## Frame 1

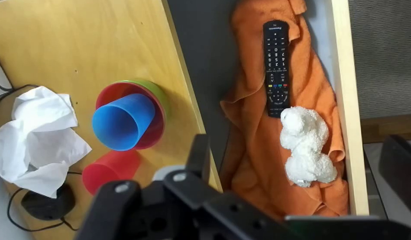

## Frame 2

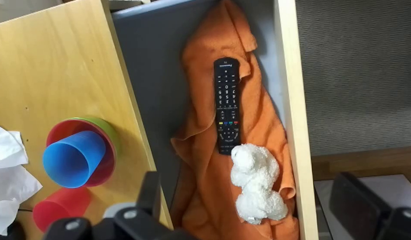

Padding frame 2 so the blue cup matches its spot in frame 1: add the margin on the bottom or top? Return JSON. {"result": "bottom"}
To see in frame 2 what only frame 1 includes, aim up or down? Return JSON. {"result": "down"}
